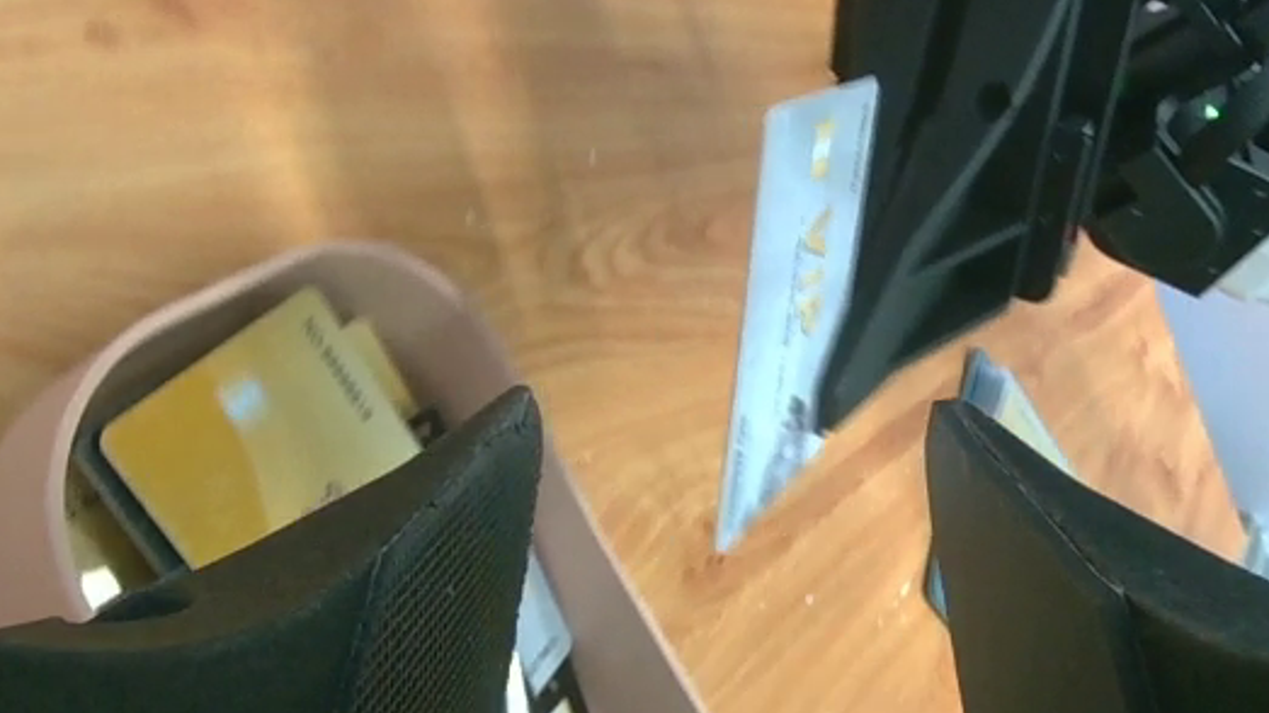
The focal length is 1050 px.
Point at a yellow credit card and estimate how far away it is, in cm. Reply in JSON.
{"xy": [268, 432], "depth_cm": 20.5}
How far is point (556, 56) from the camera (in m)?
0.358
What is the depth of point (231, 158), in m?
0.249
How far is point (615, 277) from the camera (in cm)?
34.8
